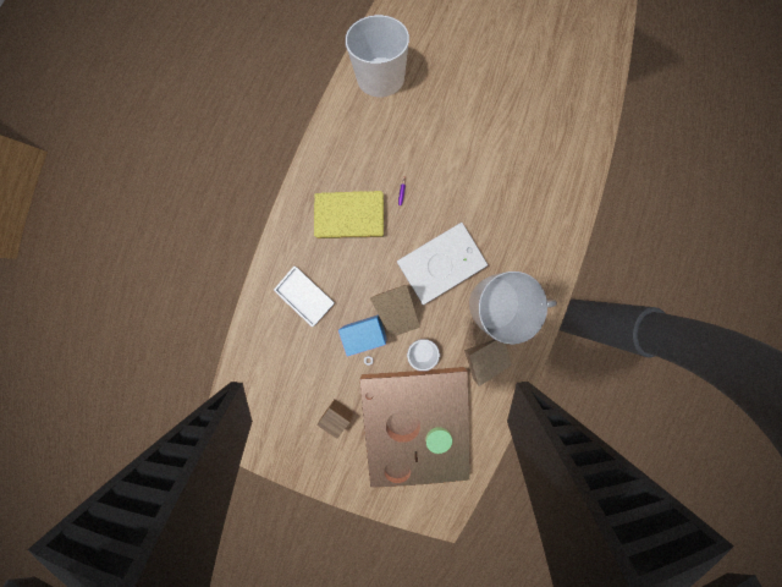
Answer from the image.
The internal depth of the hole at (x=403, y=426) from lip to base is 3.0 cm.
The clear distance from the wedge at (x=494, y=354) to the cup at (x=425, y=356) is 4.3 cm.
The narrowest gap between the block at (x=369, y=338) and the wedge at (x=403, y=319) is 0.6 cm.
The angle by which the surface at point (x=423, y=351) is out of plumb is 90°.
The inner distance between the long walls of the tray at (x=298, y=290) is 4.6 cm.
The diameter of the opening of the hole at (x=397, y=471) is 4.3 cm.
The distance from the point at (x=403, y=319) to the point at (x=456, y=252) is 12.4 cm.
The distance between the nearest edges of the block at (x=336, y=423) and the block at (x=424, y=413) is 1.8 cm.
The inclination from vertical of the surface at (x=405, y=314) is 28°.
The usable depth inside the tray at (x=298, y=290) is 1.1 cm.
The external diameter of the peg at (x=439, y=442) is 3.9 cm.
